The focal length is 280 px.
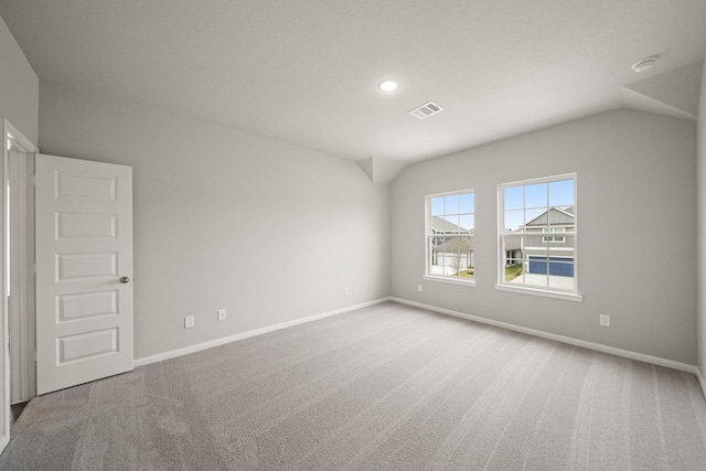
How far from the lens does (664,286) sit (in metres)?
2.82

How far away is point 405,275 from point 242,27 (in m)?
4.47

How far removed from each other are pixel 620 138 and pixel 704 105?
84 centimetres

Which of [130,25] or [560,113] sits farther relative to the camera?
[560,113]

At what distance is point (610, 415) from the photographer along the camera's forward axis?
2.03m

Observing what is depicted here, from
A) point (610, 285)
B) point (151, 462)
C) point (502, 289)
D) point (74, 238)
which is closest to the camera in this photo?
point (151, 462)

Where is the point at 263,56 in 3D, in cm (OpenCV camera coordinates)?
(-70, -139, 216)

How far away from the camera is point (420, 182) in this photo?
5090 millimetres

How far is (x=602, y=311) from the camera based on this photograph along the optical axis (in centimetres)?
317

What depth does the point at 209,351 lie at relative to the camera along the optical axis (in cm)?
321

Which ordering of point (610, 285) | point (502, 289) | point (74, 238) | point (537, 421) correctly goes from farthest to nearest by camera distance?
point (502, 289) → point (610, 285) → point (74, 238) → point (537, 421)

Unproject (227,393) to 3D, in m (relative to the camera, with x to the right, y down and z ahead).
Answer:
(-1.06, 1.33, 2.35)

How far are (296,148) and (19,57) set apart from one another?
2647 millimetres

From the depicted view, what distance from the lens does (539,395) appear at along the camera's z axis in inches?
90.7

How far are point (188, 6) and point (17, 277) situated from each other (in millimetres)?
2510

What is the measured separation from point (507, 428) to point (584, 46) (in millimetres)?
2777

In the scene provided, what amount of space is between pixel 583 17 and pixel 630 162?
2.03 metres

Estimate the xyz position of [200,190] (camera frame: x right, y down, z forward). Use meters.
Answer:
(-1.79, -0.53, 3.27)

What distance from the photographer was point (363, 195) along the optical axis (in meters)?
5.13

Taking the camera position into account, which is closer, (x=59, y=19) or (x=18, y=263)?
(x=59, y=19)

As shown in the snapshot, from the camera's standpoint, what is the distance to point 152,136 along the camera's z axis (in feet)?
9.76

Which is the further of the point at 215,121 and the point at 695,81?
the point at 215,121

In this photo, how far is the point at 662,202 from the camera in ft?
9.24
